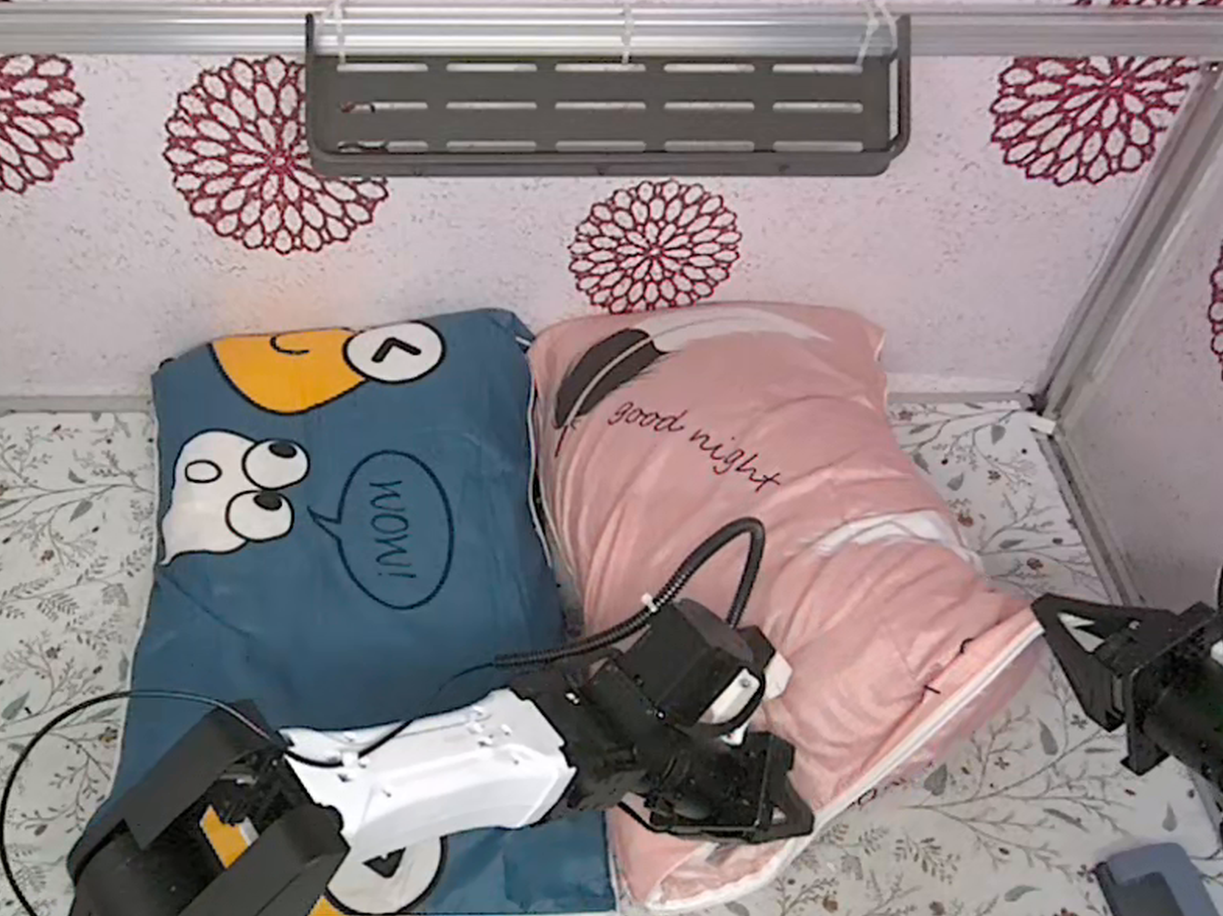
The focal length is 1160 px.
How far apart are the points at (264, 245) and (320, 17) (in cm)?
26.6
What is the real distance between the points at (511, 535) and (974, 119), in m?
0.557
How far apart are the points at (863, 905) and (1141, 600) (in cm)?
48.6
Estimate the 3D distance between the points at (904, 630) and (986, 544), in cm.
38.8
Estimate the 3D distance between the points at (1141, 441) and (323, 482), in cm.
82.8
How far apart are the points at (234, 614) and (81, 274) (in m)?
0.404
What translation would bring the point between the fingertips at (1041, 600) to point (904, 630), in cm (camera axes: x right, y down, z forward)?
-6.5, 2.5, 5.8
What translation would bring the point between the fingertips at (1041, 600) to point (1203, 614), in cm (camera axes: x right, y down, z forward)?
3.7, 0.0, -10.3
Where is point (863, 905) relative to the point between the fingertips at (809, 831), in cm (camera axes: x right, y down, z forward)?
6.4, 7.8, 7.3
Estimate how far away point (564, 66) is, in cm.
97.1
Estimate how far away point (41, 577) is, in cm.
110.0
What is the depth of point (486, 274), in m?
1.168
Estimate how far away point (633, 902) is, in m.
0.883
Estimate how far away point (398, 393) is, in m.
1.129
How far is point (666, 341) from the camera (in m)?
1.108
